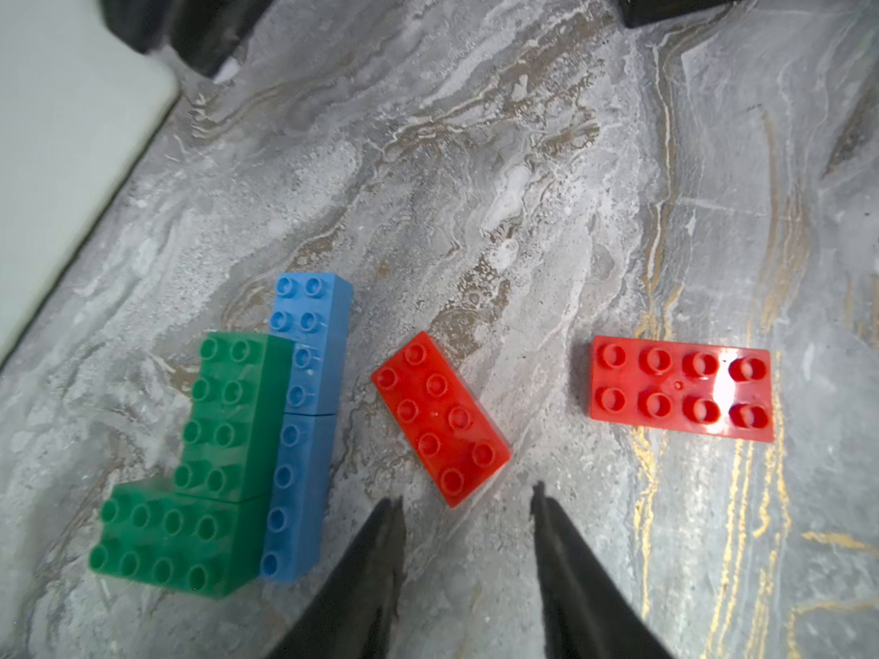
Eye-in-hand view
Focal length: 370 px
To tow the scattered lego at (688, 387) toward the nearer side edge of the picture, do you pull it right? yes
If the image were spun half a turn in its own plane, would the blue brick at (314, 296) lie to the right or left of the scattered lego at (688, 387)? right
Taking the gripper as zero, is the blue brick at (314, 296)'s sideways error toward the camera's left or right? left
